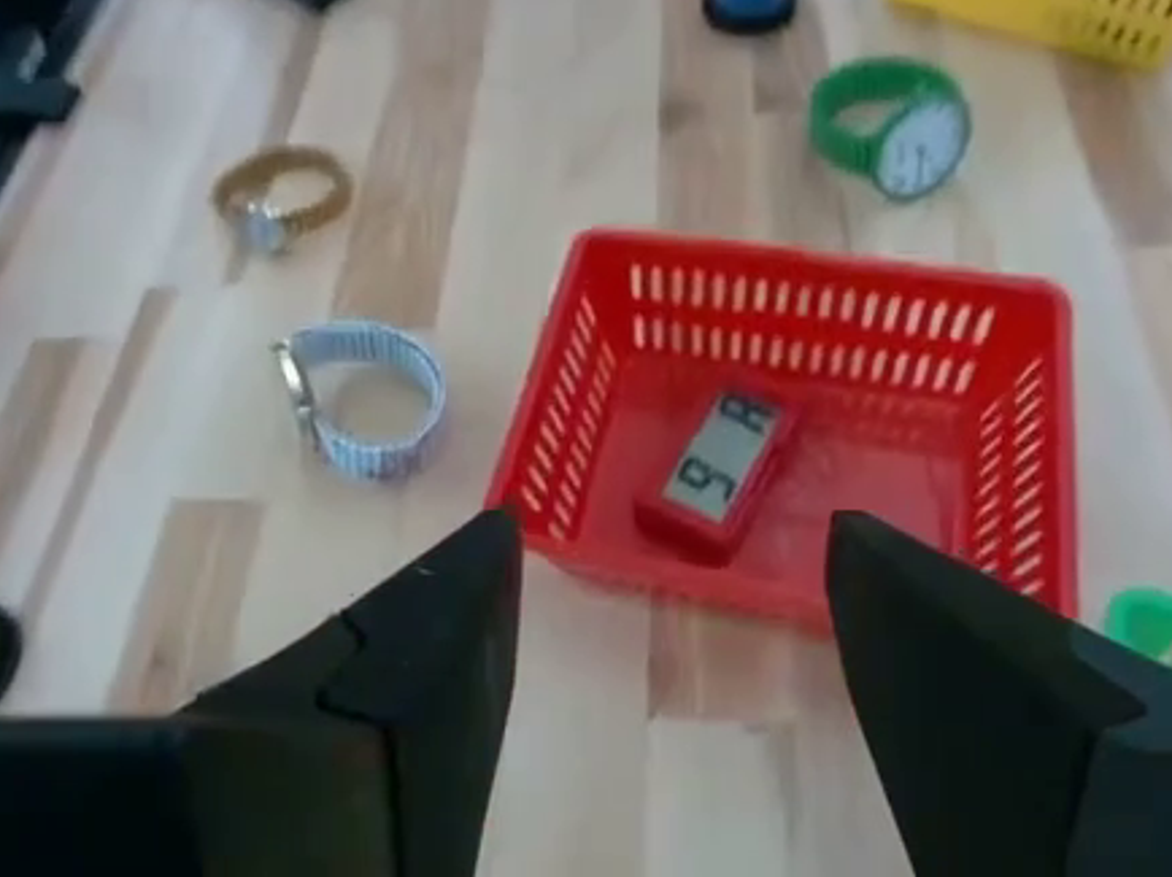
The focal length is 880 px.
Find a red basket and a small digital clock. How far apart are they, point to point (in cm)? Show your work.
Red basket: pixel (592, 406), depth ≈ 30.3 cm
Small digital clock: pixel (716, 468), depth ≈ 28.8 cm
Offset across the image ≈ 4.5 cm
Depth offset = 30.3 - 28.8 = 1.5 cm
Total distance = √(offset across the image² + depth offset²) = √(4.5² + 1.5²) = 4.7 cm
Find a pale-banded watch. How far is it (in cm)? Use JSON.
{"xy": [363, 395], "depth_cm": 33.5}
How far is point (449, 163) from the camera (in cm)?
39.7
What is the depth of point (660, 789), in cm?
25.3
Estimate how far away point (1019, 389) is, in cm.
26.8
